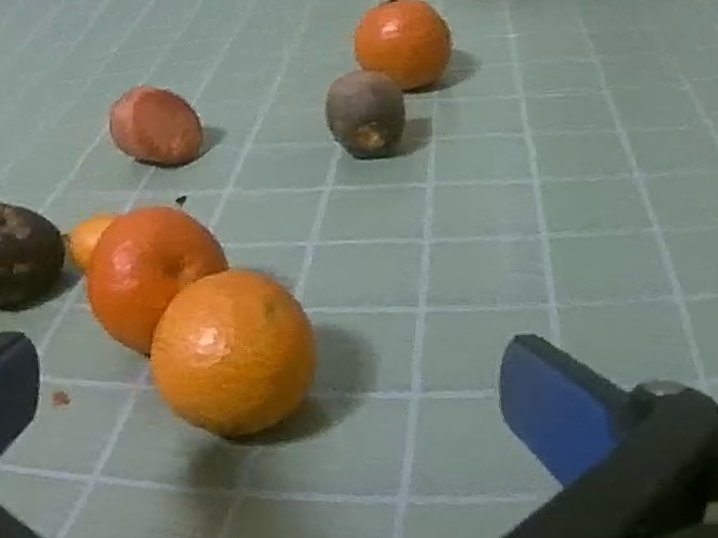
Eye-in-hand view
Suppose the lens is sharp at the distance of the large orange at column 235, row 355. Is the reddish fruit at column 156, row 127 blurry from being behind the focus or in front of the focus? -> behind the focus
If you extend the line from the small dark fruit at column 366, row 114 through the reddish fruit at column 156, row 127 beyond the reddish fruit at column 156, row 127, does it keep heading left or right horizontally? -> left
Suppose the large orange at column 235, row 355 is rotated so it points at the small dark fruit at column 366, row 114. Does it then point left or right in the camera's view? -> right
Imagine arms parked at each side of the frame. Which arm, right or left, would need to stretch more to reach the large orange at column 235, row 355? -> right
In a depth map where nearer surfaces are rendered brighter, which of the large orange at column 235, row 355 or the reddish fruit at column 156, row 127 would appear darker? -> the reddish fruit
